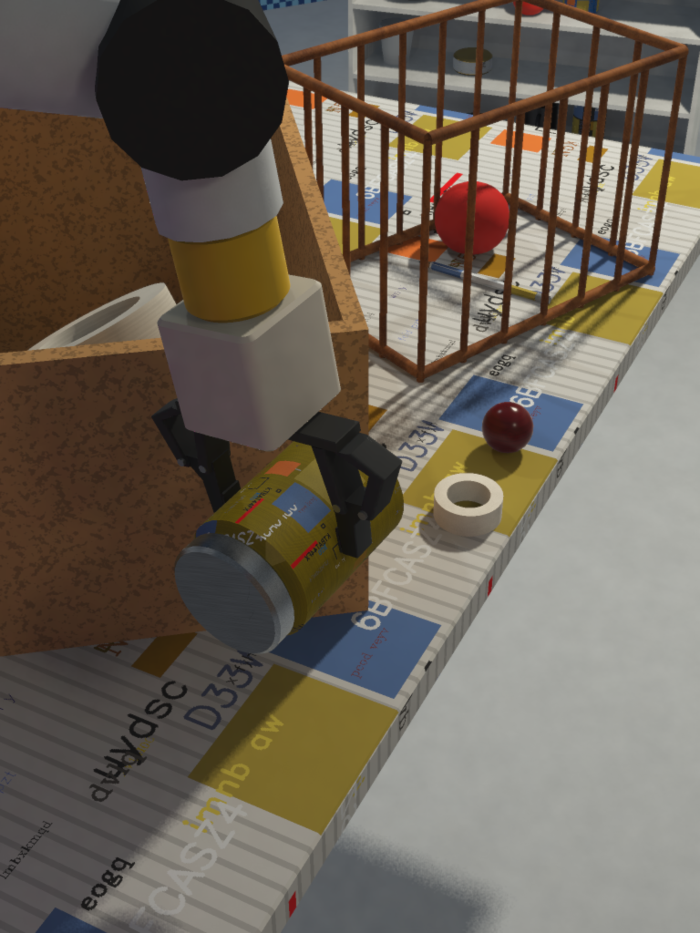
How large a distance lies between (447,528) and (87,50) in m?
0.51

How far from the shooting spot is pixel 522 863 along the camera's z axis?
1749 millimetres

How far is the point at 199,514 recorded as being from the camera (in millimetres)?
793

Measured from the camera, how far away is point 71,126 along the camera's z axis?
1.03 m

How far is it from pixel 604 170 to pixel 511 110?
0.45 m

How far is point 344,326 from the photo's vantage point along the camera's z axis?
73.7 cm

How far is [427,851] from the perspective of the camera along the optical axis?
1765 millimetres

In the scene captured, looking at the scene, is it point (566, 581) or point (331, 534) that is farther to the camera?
point (566, 581)

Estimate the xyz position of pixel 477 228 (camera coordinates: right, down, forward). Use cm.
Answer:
(12.0, -22.5, 122.0)

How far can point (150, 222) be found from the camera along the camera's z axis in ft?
3.58

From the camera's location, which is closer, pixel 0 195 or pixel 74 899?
pixel 74 899

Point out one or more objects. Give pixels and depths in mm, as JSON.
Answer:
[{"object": "ball", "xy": [507, 427], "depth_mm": 980}]

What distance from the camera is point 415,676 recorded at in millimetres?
819

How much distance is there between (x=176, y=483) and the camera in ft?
2.55

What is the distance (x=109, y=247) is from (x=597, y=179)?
1.379 ft

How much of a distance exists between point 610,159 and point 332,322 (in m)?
0.80

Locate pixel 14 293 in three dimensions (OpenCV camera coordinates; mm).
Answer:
(-289, -149, 1110)

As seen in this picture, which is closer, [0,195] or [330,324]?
[330,324]
